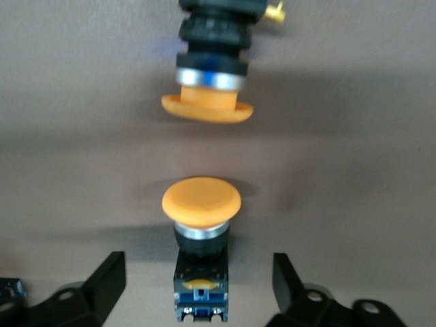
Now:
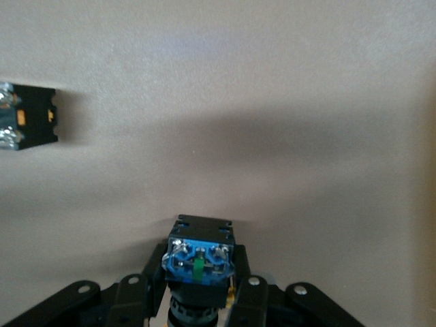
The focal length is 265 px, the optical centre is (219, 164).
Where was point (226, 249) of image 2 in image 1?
moved
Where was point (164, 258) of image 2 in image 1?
on the gripper
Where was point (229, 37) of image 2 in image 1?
out of view
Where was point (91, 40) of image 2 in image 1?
out of view
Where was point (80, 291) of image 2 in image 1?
on the gripper
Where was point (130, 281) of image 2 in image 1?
on the gripper
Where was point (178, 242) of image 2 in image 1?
moved
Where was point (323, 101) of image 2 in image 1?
out of view
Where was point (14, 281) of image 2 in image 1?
out of view
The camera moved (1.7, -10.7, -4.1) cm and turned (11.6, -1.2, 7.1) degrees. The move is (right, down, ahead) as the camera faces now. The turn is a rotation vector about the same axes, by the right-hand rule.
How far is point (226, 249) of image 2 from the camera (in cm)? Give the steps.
Match in image 1: it moved, so can't triangulate
Depth by eye ≈ 13.2 cm
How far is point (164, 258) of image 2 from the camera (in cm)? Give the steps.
Match in image 1: it moves with the camera, so can't triangulate
Depth by eye ≈ 13.1 cm
